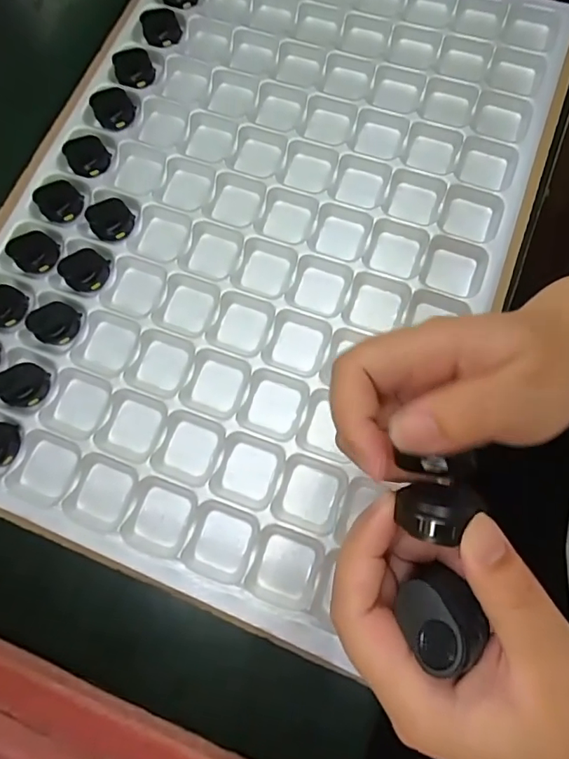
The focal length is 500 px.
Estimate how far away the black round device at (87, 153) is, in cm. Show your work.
Endpoints: (62, 153), (111, 153)
True span ≈ 3.8 cm
Apparent span = 111 - 62 = 49 px
Depth = focal length · true span / apparent span = 500 · 3.8 / 49 = 38.8 cm
